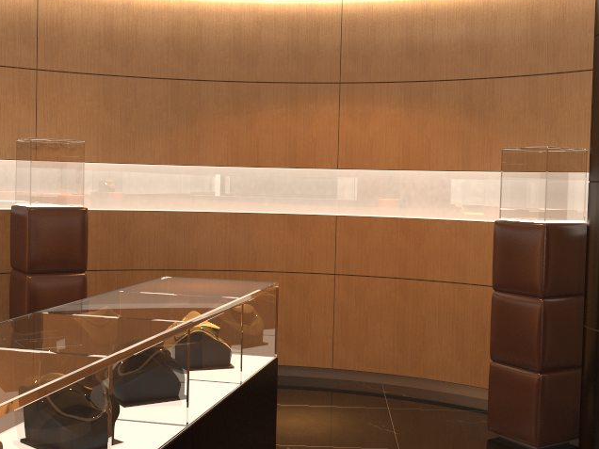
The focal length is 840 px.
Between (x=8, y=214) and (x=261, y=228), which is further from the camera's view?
(x=261, y=228)

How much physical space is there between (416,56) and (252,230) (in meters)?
2.05

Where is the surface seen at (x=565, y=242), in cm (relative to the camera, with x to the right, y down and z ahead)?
(174, 12, 547)

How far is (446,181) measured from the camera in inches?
271

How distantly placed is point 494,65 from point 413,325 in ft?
7.36

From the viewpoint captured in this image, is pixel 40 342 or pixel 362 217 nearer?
pixel 40 342

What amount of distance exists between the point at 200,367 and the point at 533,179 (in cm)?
320

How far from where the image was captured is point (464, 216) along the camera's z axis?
682 centimetres

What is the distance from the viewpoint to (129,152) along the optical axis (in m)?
7.19

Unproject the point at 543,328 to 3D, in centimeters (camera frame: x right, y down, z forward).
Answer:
(158, 68, 542)

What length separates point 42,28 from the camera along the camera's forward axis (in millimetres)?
6838

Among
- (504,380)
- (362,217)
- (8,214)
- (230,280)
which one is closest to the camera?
(230,280)

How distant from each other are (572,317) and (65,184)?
3.72m

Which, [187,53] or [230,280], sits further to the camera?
[187,53]

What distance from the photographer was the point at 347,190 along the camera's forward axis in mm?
7244

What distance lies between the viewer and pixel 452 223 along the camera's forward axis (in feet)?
22.5

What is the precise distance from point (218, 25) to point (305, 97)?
38.6 inches

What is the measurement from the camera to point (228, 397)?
3389 millimetres

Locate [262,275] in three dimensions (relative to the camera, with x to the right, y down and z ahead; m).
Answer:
(-0.33, 0.45, 7.39)

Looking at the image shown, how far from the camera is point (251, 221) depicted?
738cm

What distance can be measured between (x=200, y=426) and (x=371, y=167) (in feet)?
14.4

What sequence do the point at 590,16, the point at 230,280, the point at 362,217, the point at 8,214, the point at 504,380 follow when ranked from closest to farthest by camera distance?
the point at 230,280 < the point at 504,380 < the point at 590,16 < the point at 8,214 < the point at 362,217

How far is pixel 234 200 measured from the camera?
24.2 feet
